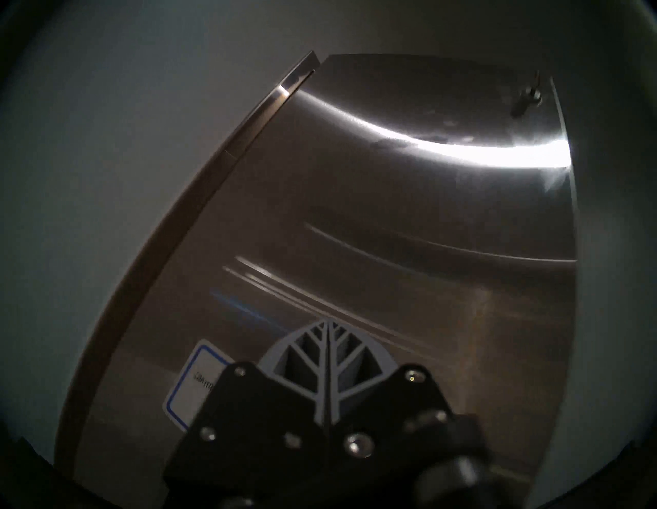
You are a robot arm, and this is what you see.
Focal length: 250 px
Camera-to-point column 233, row 386 range? Report lengths in centimetres. Digits only.
Answer: 7.3
I'm checking: point column 403, row 375 further than 10 centimetres from the camera? Write 1 for yes and 0 for no.
Answer: 0
What's the distance to point column 259, row 386 from the camera position? Report lengths in centimetres. Digits only.
Answer: 7.3
Camera-wise, point column 206, row 20 or point column 268, row 472, which is closer?
Answer: point column 268, row 472
how far point column 245, row 421 from point column 403, row 375
Report lengths in centimetres. Digits only.
Answer: 4.8
From this vantage point, how far off is point column 382, row 386? Report lengths in centimetres. Digits only.
Answer: 7.2
